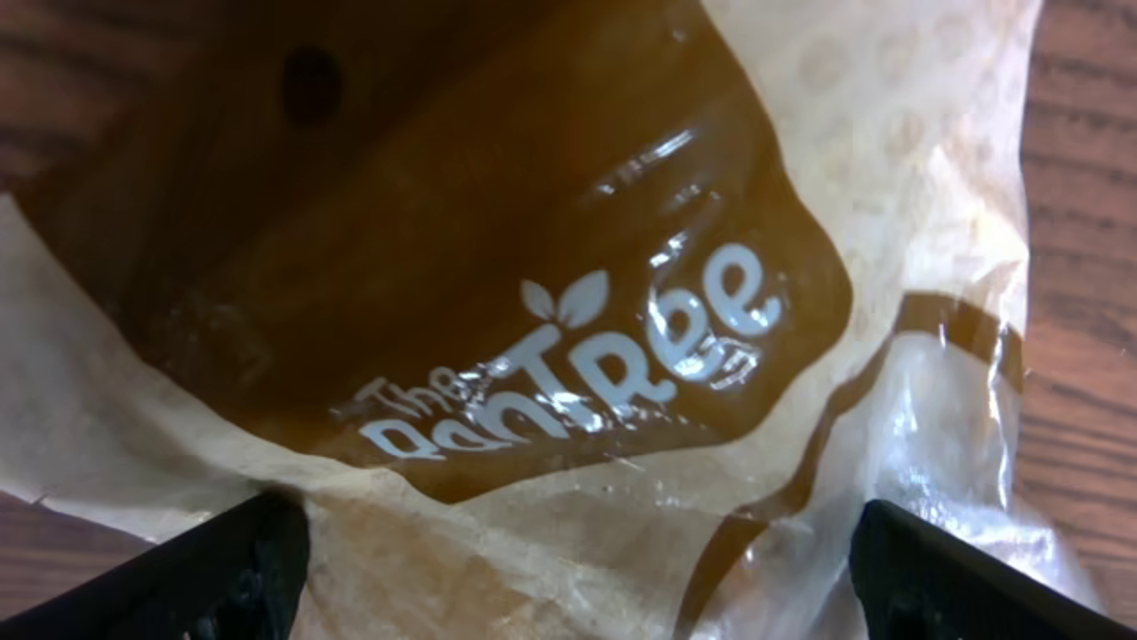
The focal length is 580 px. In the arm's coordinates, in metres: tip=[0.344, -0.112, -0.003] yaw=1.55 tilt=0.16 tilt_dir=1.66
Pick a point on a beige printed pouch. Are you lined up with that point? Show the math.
Beige printed pouch: pixel (539, 274)
Spot straight below the gripper: (564, 521)
Error right in the image ≈ -0.004 m
Error up in the image ≈ 0.043 m
Image right, in the arm's axes = (cos(yaw), sin(yaw)) = (cos(1.55), sin(1.55)) = (0.021, 1.000)
Image up, in the arm's axes = (-sin(yaw), cos(yaw)) = (-1.000, 0.021)
Move = error right · image right + error up · image up = -0.004 · (0.021, 1.000) + 0.043 · (-1.000, 0.021) = (-0.043, -0.003) m
Target = tip + move = (0.344, -0.112) + (-0.043, -0.003) = (0.301, -0.115) m
Length of the move = √((-0.043)² + (-0.003)²) = 0.043 m
Lined up (within 0.02 m)? 0.043 ≥ 0.02, so no
